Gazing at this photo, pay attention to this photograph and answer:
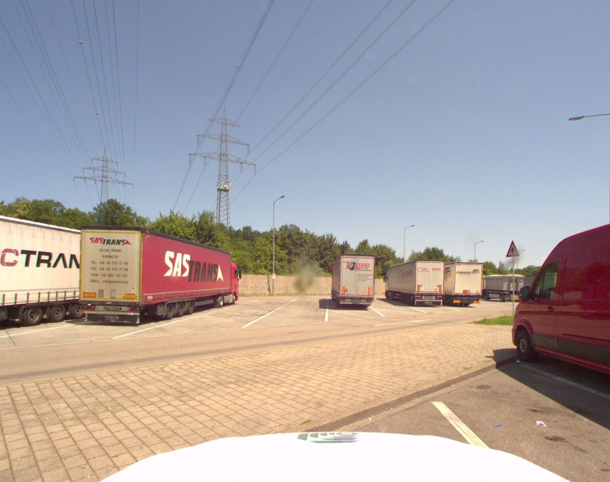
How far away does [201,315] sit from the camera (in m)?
20.5

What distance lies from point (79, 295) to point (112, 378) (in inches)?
549

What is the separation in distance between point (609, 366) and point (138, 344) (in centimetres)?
1090

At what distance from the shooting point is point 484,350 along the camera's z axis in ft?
27.4

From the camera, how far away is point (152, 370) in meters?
6.32

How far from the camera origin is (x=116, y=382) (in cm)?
551

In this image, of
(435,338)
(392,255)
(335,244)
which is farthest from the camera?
(392,255)

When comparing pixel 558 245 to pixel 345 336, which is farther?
pixel 345 336

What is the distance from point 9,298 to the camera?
13.9m

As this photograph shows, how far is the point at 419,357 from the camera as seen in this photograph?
7492 mm

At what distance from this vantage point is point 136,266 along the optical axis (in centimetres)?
1534

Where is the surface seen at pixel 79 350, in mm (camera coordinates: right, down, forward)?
(-5866, 2846, 9703)

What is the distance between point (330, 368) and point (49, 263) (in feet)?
47.4

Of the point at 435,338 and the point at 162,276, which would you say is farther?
the point at 162,276

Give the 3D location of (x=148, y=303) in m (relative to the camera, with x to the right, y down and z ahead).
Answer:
(-6.59, 2.65, 15.83)

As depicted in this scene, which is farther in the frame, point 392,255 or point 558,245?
point 392,255

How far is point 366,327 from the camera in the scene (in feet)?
49.5

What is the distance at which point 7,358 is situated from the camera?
8.68m

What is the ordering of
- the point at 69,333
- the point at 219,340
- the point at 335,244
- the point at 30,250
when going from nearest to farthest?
the point at 219,340
the point at 69,333
the point at 30,250
the point at 335,244

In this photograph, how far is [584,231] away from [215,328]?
13.0 m

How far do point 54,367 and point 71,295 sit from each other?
11.1 m

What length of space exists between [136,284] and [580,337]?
14438 millimetres

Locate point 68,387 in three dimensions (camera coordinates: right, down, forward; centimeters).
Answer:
(-339, 208, 527)
